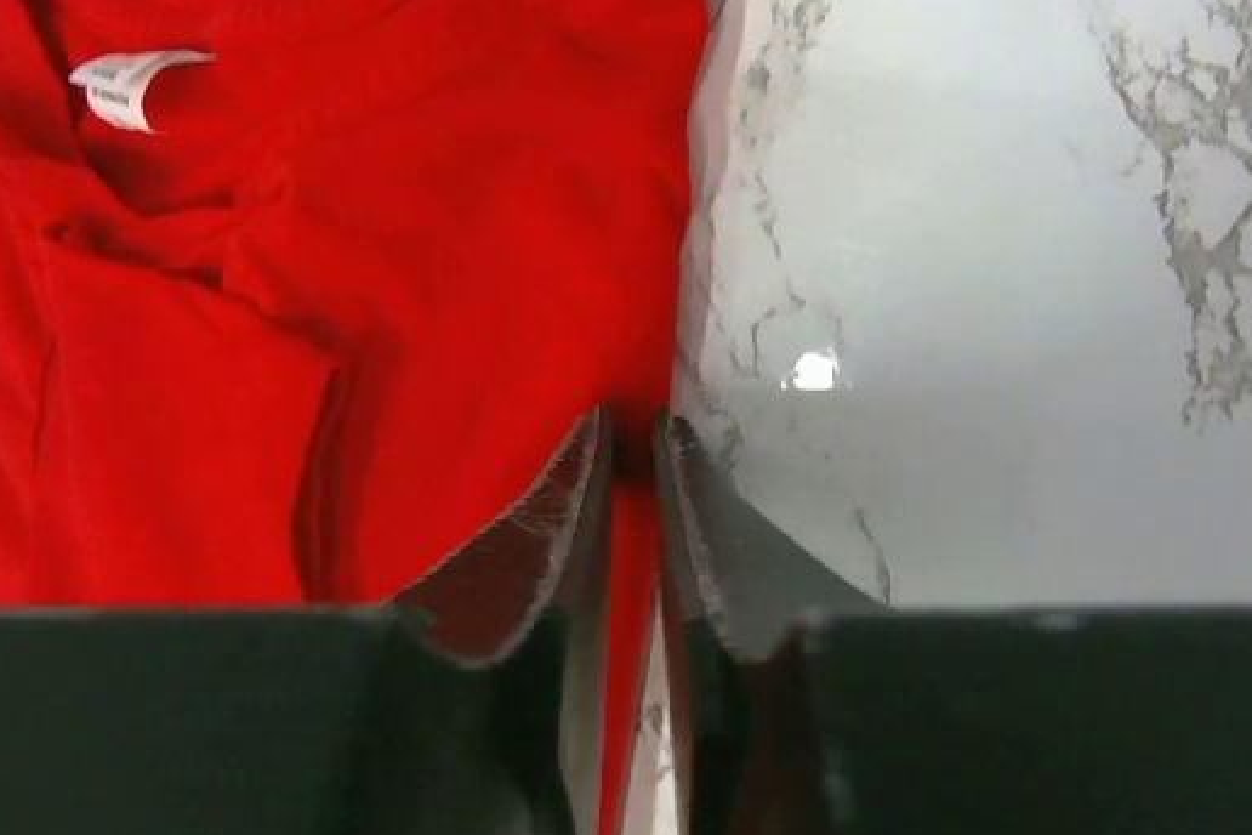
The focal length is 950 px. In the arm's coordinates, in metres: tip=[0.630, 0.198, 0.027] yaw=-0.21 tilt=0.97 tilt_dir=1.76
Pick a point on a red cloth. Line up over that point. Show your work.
Red cloth: pixel (265, 345)
Spot straight below the gripper: (646, 434)
Error right in the image ≈ -0.082 m
Error up in the image ≈ 0.013 m
Image right, in the arm's axes = (cos(yaw), sin(yaw)) = (cos(-0.21), sin(-0.21)) = (0.978, -0.208)
Image up, in the arm's axes = (-sin(yaw), cos(yaw)) = (0.208, 0.978)
Move = error right × image right + error up × image up = -0.082 × (0.978, -0.208) + 0.013 × (0.208, 0.978) = (-0.077, 0.030) m
Goal = tip + move = (0.630, 0.198) + (-0.077, 0.030) = (0.553, 0.228) m
Distance to move = √((-0.077)² + 0.030²) = 0.083 m
Lined up before moving (within 0.02 m)? 0.083 ≥ 0.02, so no
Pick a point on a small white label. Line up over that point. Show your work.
Small white label: pixel (112, 78)
Spot straight below the gripper: (646, 434)
Error right in the image ≈ -0.121 m
Error up in the image ≈ 0.069 m
Image right, in the arm's axes = (cos(yaw), sin(yaw)) = (cos(-0.21), sin(-0.21)) = (0.978, -0.208)
Image up, in the arm's axes = (-sin(yaw), cos(yaw)) = (0.208, 0.978)
Move = error right × image right + error up × image up = -0.121 × (0.978, -0.208) + 0.069 × (0.208, 0.978) = (-0.104, 0.093) m
Goal = tip + move = (0.630, 0.198) + (-0.104, 0.093) = (0.526, 0.291) m
Distance to move = √((-0.104)² + 0.093²) = 0.140 m
Lined up before moving (within 0.02 m)? 0.140 ≥ 0.02, so no
